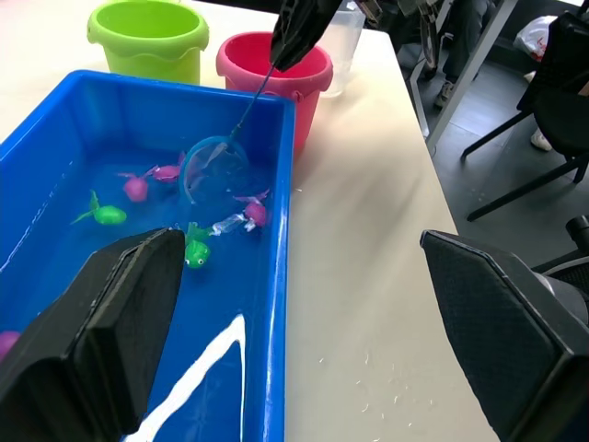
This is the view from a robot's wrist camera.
Question: Estimate depth: the spot at pixel <562, 273>. (in inches)
Answer: around 16.9 inches

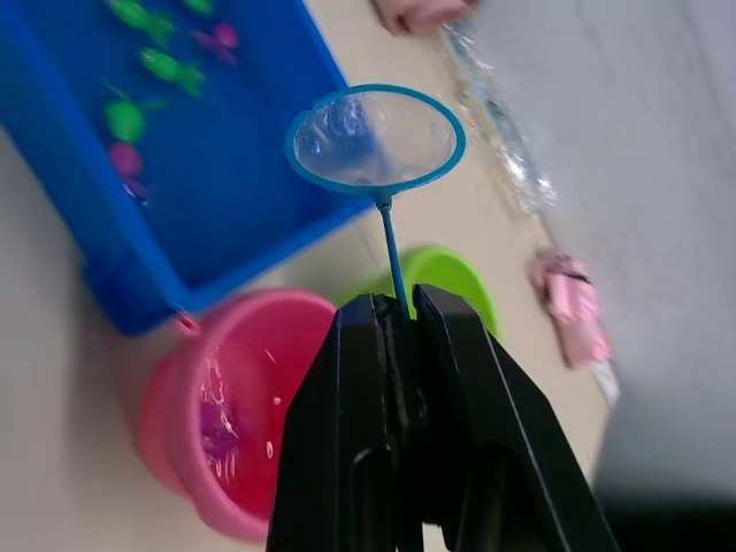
Question: Estimate depth: the spot at pixel <261, 391>. (in inches)
Answer: around 10.3 inches

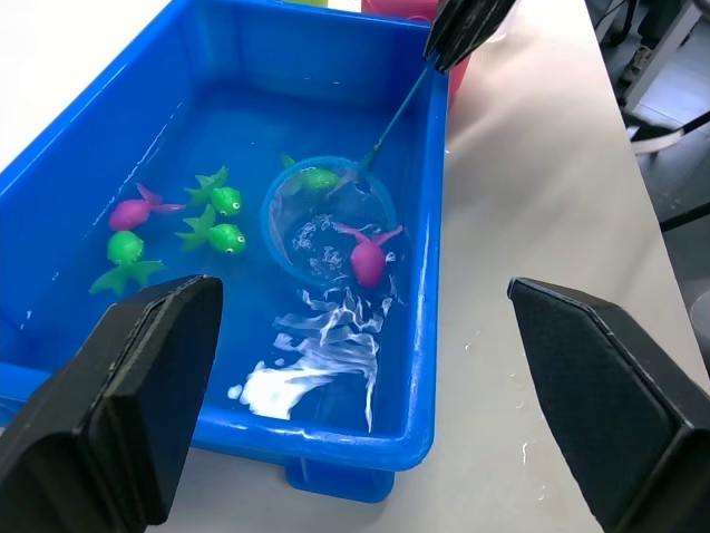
Question: Estimate depth: the spot at pixel <439, 226>. (in inches)
Answer: around 7.6 inches

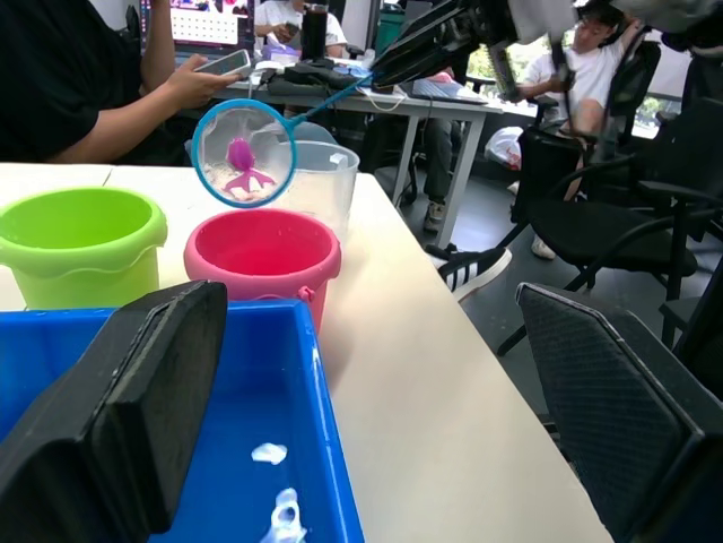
Question: Estimate depth: the spot at pixel <173, 86>. (in inches)
Answer: around 34.9 inches

